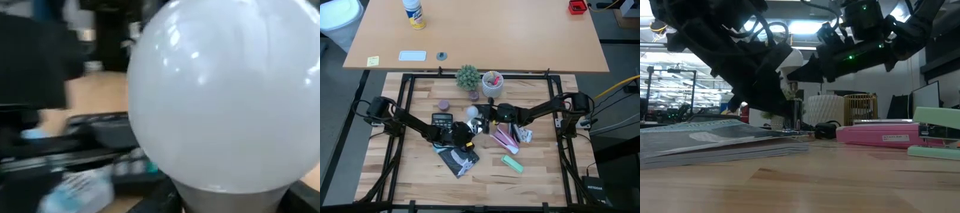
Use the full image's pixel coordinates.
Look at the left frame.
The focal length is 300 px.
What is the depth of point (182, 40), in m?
0.063
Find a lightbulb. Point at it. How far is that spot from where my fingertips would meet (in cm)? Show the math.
Where the fingertips would meet: at (229, 195), depth: about 10.9 cm
Lightbulb: at (236, 95), depth: about 6.1 cm
Forward = object depth - fingertip depth = 6.1 - 10.9 = -4.8 cm
Right of the fingertips: about -0.3 cm
Down from the fingertips: about -2.8 cm
Total distance = sqrt(forward^2 + right^2 + down^2) = sqrt((-4.8)^2 + (-0.3)^2 + (-2.8)^2) = 5.6 cm
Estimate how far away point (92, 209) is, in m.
0.225
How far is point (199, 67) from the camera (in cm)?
6.1
